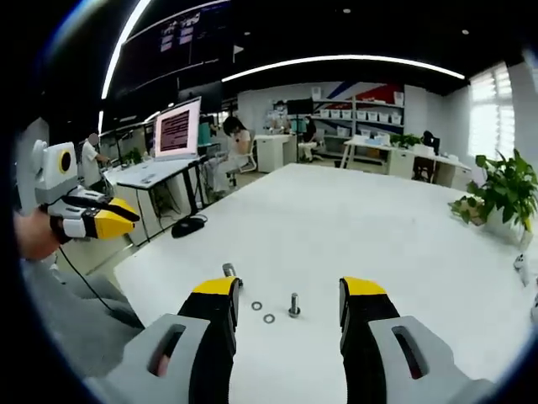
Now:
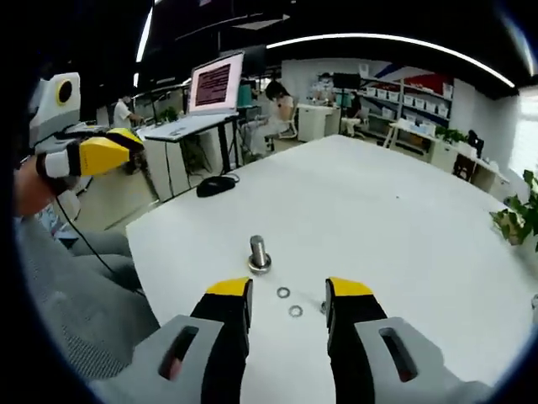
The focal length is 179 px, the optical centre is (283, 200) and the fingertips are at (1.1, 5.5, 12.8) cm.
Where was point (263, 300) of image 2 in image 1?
[241, 311]
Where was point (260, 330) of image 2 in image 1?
[241, 336]
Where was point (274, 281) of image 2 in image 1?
[247, 298]
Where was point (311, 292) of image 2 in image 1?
[280, 303]
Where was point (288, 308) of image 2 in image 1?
[262, 317]
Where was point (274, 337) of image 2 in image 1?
[255, 341]
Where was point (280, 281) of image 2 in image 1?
[252, 298]
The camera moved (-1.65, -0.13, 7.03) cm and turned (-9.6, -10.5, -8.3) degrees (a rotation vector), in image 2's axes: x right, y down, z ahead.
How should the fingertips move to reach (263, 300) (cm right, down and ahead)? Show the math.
Same point in image 1: (241, 311)
Lens distortion: too large to triangulate
Depth by eye: about 22.2 cm
Right of the camera: about -2.9 cm
Down from the camera: about 13.9 cm
Offset = (right, down, depth) - fingertips = (-2.9, 13.9, 22.2) - (1.1, 5.5, 12.8) = (-4.0, 8.4, 9.4) cm
If I closed now, would that point be between the fingertips? no
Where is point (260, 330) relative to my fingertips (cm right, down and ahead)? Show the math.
Same point in image 1: (241, 336)
Lens distortion: too large to triangulate
Depth by eye: about 18.3 cm
Right of the camera: about -3.1 cm
Down from the camera: about 16.6 cm
Offset = (right, down, depth) - fingertips = (-3.1, 16.6, 18.3) - (1.1, 5.5, 12.8) = (-4.2, 11.1, 5.5) cm
If I closed now, would that point be between the fingertips? no
